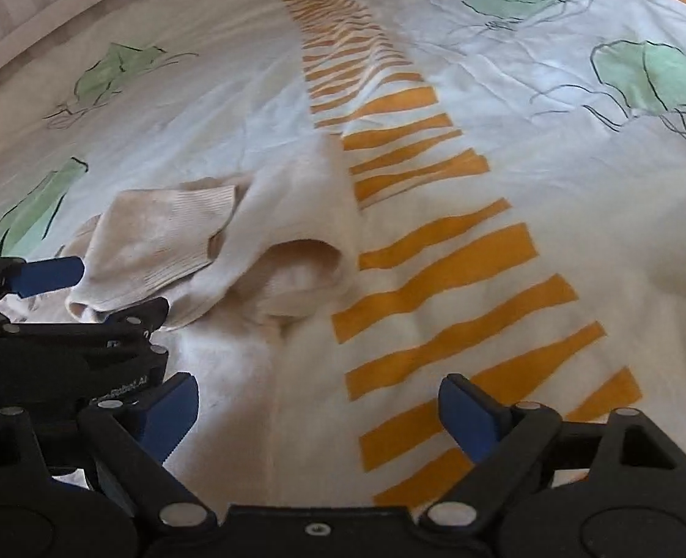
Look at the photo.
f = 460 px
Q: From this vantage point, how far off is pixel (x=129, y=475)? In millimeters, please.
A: 63 millimeters.
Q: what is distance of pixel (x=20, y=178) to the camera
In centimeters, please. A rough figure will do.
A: 57 centimeters.
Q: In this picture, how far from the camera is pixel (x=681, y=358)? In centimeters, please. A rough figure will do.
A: 13 centimeters.
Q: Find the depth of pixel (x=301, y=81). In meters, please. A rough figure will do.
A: 0.41 meters.
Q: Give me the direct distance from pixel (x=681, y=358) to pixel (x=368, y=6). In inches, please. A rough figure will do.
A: 23 inches.
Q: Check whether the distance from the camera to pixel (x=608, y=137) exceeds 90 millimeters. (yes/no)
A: Yes.
